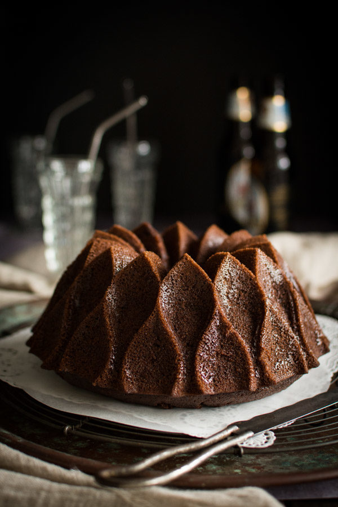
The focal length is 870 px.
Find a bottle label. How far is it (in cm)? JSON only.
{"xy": [247, 198], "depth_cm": 121.0}
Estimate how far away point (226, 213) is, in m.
1.233
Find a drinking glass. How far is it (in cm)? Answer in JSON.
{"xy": [68, 207], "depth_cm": 111.3}
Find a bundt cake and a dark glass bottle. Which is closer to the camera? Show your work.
Bundt cake: at (178, 319), depth ≈ 71.8 cm
Dark glass bottle: at (275, 152), depth ≈ 118.0 cm
Comparison: 71.8 < 118.0
Closer to the camera: bundt cake
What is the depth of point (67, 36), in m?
1.435
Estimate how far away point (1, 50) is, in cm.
145.8
